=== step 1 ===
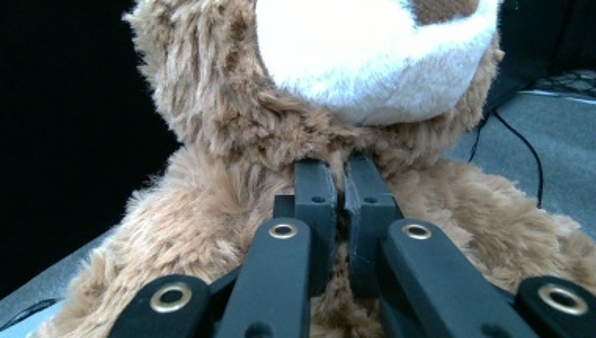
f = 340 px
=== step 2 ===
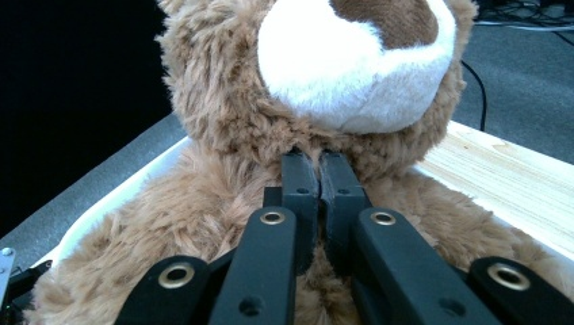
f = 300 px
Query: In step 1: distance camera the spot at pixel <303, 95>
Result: 4.6 inches
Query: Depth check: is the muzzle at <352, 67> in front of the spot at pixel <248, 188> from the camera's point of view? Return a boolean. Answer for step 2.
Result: true
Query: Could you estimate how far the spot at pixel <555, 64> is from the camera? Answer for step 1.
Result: 66.3 inches
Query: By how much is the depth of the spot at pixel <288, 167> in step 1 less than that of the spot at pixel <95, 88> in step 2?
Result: 27.9 inches
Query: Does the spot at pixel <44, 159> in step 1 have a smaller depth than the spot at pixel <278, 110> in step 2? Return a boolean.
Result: false
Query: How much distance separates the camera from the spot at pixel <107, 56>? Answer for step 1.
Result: 33.9 inches
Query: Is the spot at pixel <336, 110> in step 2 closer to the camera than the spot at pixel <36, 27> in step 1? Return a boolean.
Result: true
